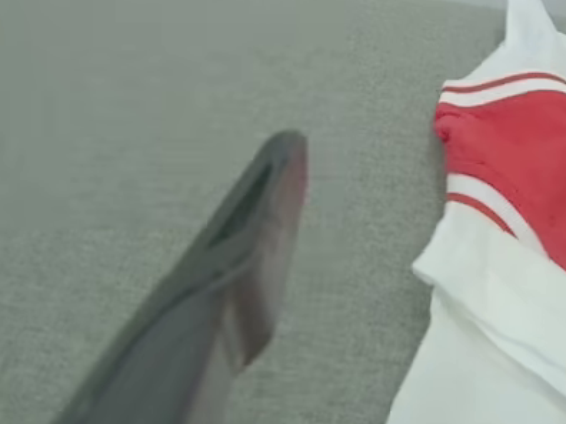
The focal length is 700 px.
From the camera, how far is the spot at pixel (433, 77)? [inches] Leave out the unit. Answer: 14.0
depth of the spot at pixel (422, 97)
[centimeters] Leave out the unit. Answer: 34.1
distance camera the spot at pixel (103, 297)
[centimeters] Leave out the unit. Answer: 26.2
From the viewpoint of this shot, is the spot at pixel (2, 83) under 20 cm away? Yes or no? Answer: No
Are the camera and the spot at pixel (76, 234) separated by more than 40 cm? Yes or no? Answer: No
